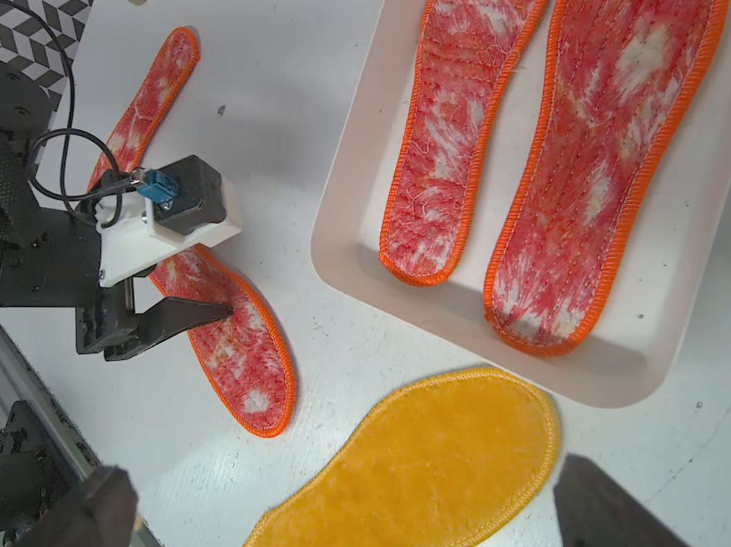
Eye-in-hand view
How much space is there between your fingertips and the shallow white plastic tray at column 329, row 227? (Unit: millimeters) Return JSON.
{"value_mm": 205}
